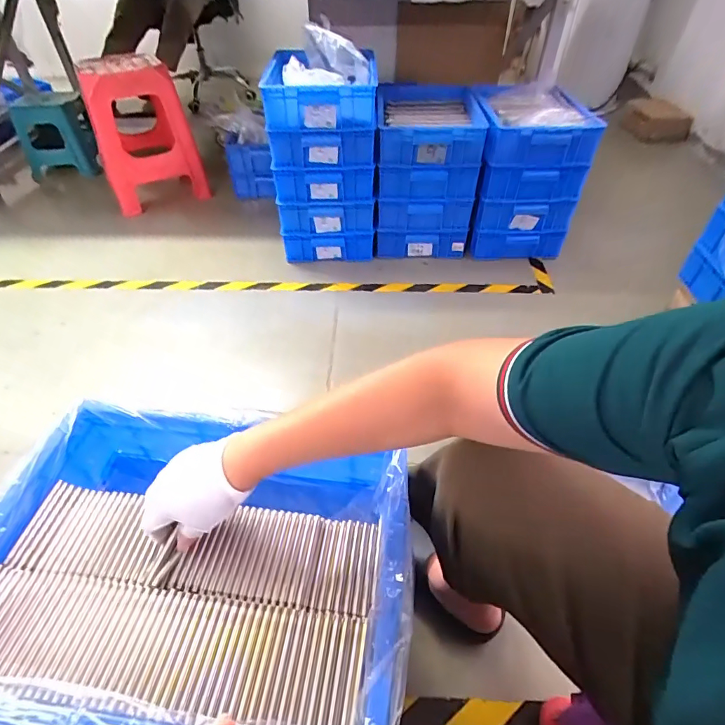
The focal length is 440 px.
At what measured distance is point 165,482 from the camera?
43.0 cm

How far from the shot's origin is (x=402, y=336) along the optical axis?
1.286 metres

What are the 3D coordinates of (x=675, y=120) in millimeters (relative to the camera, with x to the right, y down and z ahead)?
(1508, -1167, 2141)

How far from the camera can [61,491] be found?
0.488 m

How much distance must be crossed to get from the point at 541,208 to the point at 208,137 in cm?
148.8

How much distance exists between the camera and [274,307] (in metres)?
1.348

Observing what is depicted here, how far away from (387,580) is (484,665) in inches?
17.35

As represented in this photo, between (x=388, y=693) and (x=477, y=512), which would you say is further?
(x=477, y=512)

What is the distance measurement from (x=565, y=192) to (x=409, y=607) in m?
1.294

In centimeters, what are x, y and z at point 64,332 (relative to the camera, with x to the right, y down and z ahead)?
(-89.5, -8.9, 133.3)

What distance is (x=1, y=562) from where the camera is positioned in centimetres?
43.3

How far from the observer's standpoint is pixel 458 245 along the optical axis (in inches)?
56.11

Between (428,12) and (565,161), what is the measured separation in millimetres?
827

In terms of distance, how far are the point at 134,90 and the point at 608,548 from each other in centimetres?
175.8

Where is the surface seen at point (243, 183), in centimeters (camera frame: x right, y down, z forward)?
(-43.9, -66.2, 164.1)

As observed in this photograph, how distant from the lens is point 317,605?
0.415 meters

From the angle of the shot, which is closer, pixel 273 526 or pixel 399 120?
pixel 273 526

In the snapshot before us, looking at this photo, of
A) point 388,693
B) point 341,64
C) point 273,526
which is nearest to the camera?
point 388,693

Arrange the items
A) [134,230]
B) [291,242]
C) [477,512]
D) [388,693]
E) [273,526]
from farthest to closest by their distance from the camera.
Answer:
[134,230] > [291,242] > [273,526] > [477,512] > [388,693]

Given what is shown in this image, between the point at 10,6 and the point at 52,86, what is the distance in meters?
0.491

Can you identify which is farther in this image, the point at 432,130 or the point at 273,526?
the point at 432,130

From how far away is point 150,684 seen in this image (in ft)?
1.192

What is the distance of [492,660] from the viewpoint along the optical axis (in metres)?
0.697
